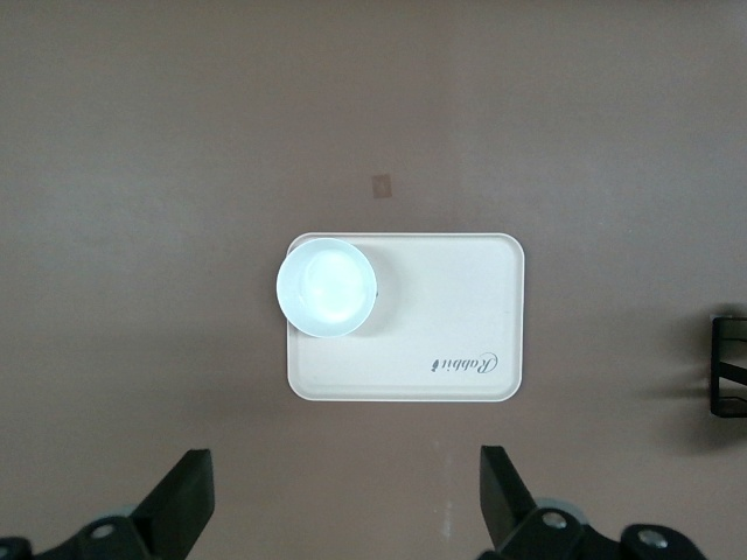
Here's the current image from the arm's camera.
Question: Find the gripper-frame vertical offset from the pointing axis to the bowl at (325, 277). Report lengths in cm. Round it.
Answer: 4 cm up.

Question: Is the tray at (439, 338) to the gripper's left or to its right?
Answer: Right.

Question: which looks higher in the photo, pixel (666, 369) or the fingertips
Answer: Pixel (666, 369).

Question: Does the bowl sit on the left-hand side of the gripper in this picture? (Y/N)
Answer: Y.

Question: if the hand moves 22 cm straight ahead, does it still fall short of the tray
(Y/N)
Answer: Y.

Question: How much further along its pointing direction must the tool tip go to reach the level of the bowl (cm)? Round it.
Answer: Roughly 41 cm.

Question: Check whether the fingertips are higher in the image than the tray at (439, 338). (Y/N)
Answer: N.

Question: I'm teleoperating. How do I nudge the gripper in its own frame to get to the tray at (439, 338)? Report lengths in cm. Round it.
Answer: 9 cm right, 5 cm down, 43 cm forward.

